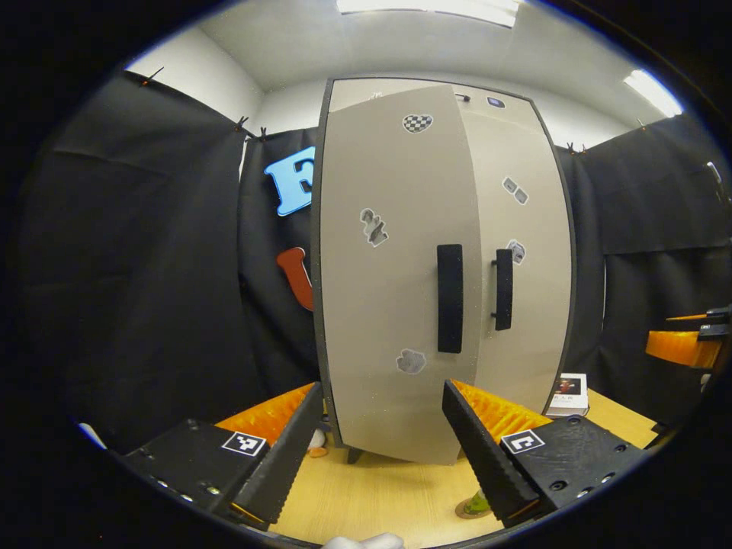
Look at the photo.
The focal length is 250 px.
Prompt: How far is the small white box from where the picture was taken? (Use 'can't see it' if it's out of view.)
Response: 0.463 m

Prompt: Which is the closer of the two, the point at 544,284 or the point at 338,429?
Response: the point at 544,284

